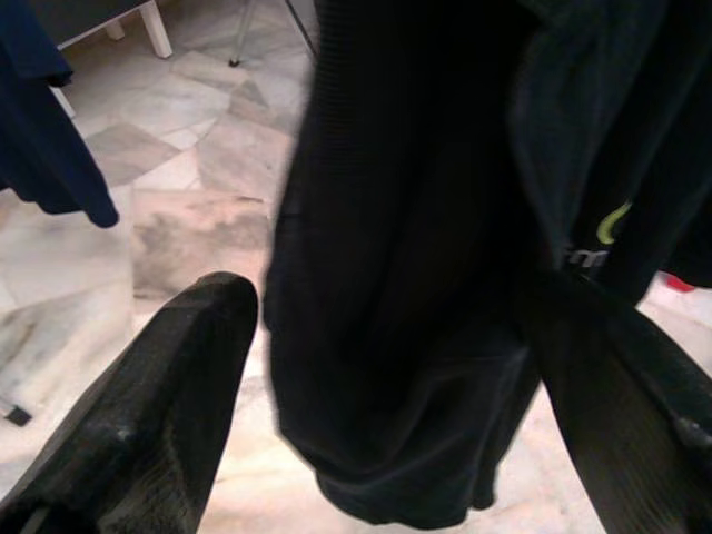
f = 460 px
Looking at this photo, is the spot at column 48, row 280 farther from the camera than the spot at column 426, row 190? Format: JSON
Answer:
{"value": true}
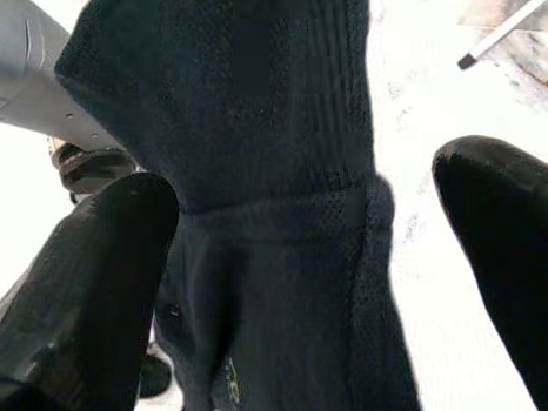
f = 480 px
Looking at this photo, is the spot at column 208, row 87 farther from the camera than the spot at column 486, row 13? Format: JSON
Answer:
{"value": false}
